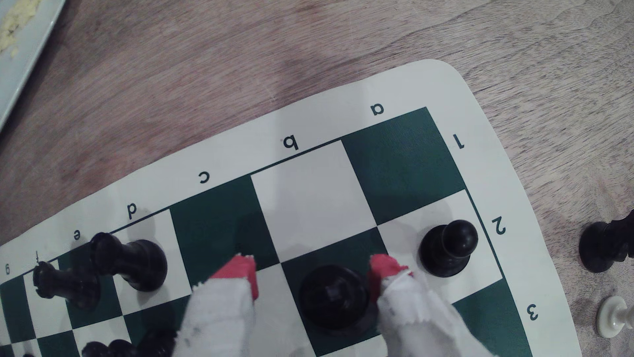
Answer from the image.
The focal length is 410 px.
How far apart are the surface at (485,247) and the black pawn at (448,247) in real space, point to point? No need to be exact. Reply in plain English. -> Straight-line distance, the surface at (485,247) to the black pawn at (448,247): 0.03 m.
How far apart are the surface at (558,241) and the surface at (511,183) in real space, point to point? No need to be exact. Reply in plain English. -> Straight-line distance, the surface at (558,241) to the surface at (511,183): 0.03 m.
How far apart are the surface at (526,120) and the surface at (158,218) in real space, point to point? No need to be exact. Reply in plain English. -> Straight-line distance, the surface at (526,120) to the surface at (158,218): 0.16 m.
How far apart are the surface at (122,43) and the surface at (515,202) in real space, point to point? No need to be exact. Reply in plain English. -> Straight-line distance, the surface at (122,43) to the surface at (515,202): 0.22 m.
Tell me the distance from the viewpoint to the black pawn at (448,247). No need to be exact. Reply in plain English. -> The depth of the black pawn at (448,247) is 0.12 m.
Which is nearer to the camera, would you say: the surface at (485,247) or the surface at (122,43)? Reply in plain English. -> In the depth comparison of the surface at (485,247) and the surface at (122,43), the closer one is the surface at (485,247).
